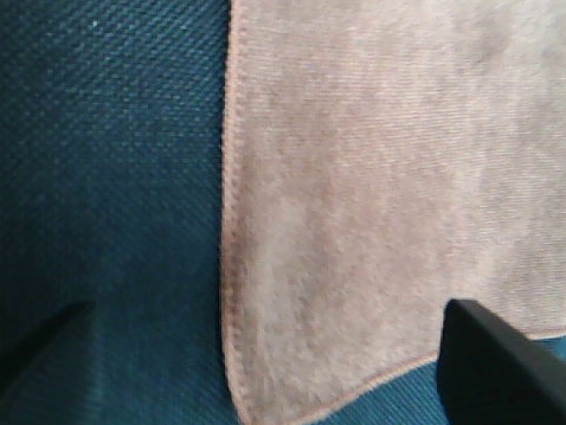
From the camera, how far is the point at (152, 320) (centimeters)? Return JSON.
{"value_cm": 13.6}
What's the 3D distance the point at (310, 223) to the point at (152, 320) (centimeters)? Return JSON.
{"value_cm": 4.7}
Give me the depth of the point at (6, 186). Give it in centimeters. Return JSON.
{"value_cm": 11.3}
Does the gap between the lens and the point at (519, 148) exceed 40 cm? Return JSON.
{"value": false}
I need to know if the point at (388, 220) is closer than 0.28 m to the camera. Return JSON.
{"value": true}
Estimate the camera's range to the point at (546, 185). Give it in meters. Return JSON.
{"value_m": 0.226}
